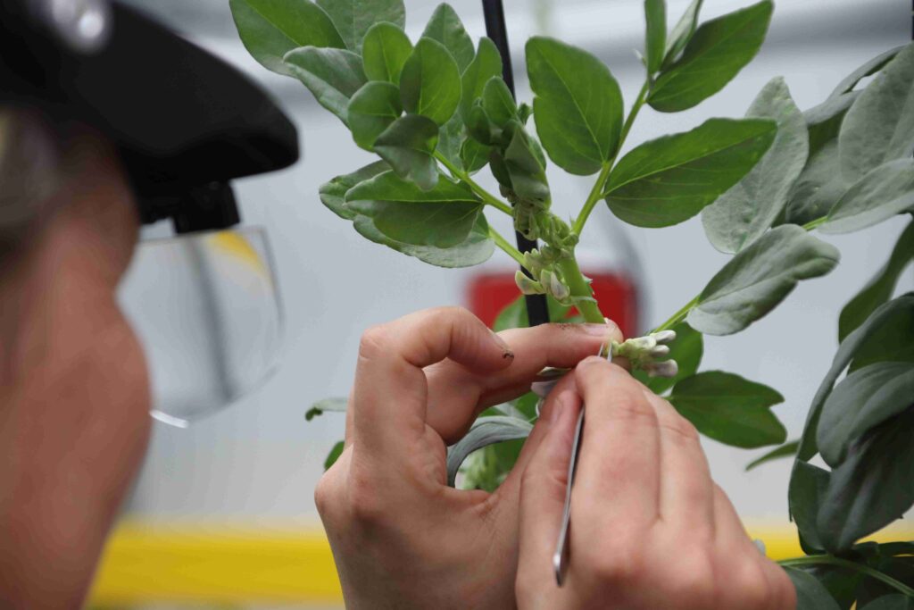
1. Report the point-to-point distance between the silvery green leaf located at (763, 178) and the metal tweezers located at (567, 513).
I'd say 15.6 cm.
2. Along the viewing direction, how far away is the metal tweezers located at (567, 513)?
42.8 cm from the camera.
